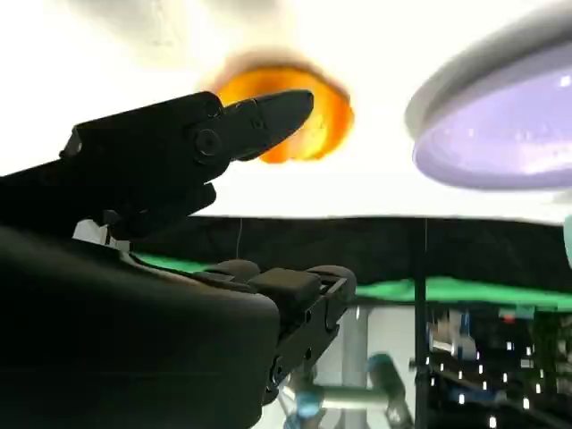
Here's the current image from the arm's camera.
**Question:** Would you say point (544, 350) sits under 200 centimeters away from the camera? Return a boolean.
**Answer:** False

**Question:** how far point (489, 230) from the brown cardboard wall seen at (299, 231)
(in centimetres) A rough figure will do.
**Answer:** Not in the image.

